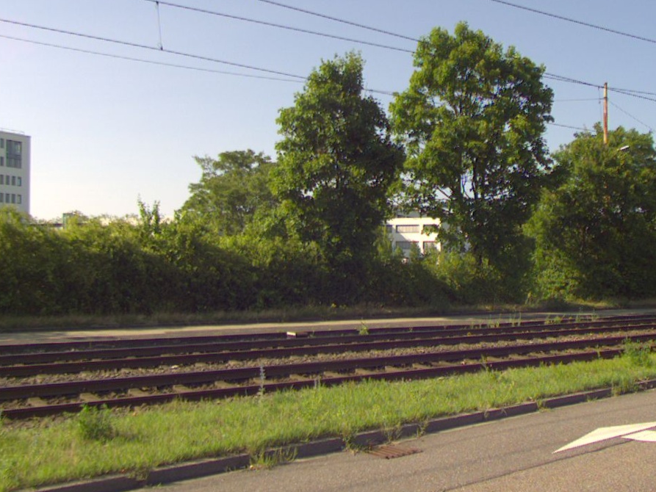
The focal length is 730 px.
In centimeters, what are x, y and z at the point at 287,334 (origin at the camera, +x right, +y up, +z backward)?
(-97, -202, -1727)

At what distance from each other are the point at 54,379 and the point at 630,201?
30.4m

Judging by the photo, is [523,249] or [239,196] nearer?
[523,249]

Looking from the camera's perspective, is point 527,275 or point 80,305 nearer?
point 80,305

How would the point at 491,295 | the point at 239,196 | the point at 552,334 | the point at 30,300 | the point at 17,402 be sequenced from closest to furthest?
the point at 17,402, the point at 552,334, the point at 30,300, the point at 491,295, the point at 239,196

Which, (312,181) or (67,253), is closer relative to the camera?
(67,253)

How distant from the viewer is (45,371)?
449 inches

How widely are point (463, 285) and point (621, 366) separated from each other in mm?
19637

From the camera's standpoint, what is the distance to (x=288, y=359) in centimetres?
1326

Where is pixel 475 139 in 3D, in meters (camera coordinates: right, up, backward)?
(5.85, 4.04, -28.97)

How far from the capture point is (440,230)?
3412cm

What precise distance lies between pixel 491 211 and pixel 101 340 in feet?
64.2

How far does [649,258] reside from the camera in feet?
125

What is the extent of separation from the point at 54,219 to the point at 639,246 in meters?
29.4

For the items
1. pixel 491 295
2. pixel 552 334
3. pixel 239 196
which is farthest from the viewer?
pixel 239 196

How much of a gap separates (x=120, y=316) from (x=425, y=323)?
906 cm

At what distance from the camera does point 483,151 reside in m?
32.0

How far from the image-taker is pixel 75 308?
20967 millimetres

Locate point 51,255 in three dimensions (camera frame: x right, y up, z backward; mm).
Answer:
(-7716, -271, -20390)

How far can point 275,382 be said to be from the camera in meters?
10.9

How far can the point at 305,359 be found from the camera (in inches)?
526

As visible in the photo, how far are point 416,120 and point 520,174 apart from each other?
488cm

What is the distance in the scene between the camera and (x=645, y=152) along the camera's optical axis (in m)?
38.5
